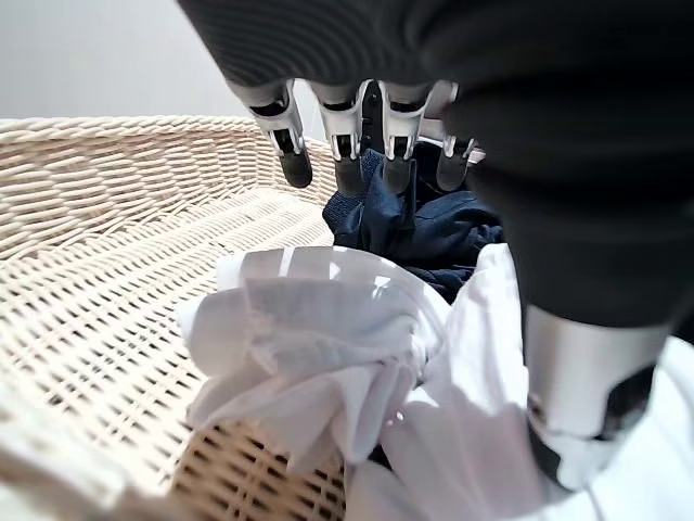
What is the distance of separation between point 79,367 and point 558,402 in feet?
0.569

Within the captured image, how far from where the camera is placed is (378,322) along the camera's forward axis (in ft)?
0.414

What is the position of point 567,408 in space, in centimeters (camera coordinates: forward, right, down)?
(7.2, 4.5, 2.7)

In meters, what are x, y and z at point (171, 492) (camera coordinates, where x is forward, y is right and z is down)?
(0.114, -0.061, 0.071)

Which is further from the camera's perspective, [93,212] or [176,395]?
[93,212]

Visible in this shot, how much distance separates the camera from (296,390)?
113mm

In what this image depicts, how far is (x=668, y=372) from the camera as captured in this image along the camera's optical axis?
144 millimetres

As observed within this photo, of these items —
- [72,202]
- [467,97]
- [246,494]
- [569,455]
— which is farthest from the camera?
[72,202]

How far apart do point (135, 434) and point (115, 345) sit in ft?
0.160

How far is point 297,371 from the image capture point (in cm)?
11.9

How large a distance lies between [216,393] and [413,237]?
0.460ft

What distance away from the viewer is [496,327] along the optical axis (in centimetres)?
12.0

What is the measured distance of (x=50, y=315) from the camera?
0.158 m

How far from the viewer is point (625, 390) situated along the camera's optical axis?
0.065m

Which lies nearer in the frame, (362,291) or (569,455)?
(569,455)

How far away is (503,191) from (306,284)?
84 mm

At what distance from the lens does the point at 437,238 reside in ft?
0.698

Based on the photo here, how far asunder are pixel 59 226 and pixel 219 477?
172 millimetres

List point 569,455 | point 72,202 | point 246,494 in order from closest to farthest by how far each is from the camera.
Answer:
point 569,455, point 246,494, point 72,202

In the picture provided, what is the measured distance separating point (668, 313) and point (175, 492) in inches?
5.57

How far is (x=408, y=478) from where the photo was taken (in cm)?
10.7

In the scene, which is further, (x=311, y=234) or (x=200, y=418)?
(x=311, y=234)

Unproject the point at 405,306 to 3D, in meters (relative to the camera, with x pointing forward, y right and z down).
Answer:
(0.132, 0.019, 0.011)
